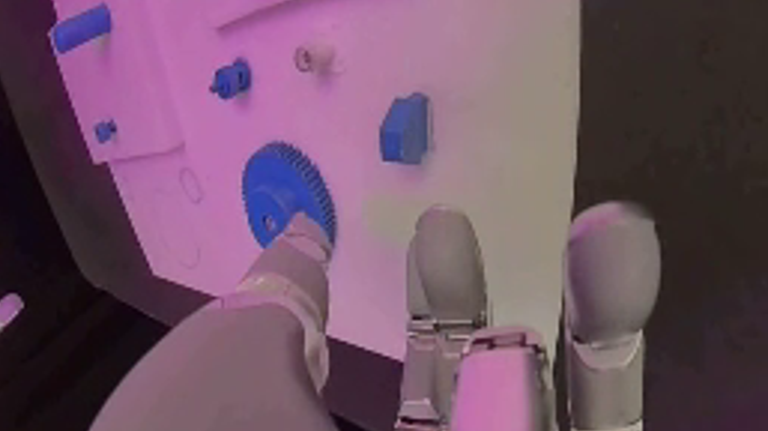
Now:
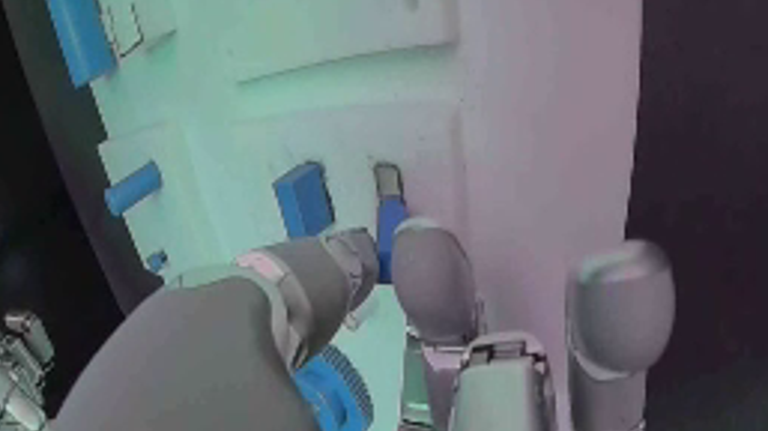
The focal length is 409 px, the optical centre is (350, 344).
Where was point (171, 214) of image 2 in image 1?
[121, 67]
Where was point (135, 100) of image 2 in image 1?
out of view
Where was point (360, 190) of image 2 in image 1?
out of view
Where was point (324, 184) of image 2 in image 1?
out of view
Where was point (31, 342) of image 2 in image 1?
out of view
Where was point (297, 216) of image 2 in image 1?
out of view
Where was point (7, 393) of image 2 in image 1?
out of view
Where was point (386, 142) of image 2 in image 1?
out of view
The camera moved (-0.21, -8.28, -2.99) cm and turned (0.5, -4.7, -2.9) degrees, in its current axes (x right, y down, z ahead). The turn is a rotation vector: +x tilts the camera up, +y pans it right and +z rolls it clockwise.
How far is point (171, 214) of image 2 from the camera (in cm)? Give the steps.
Same point in image 1: (121, 67)
Lens distortion: too large to triangulate
Depth ≈ 26.9 cm
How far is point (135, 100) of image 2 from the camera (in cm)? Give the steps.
Same point in image 1: out of view, so can't triangulate
Depth ≈ 24.3 cm
